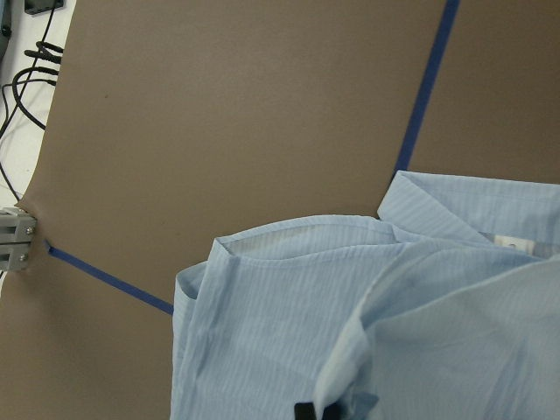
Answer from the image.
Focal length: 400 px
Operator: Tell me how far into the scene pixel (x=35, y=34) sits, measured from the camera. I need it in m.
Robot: ~0.63 metres.
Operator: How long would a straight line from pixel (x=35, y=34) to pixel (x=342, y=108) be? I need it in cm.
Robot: ~56 centimetres.
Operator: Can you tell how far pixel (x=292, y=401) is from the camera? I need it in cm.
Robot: ~35 centimetres.
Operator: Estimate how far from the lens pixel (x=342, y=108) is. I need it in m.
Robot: ~0.34 metres.
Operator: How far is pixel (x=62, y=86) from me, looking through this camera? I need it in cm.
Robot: ~46 centimetres.
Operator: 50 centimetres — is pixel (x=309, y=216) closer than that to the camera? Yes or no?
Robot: Yes.
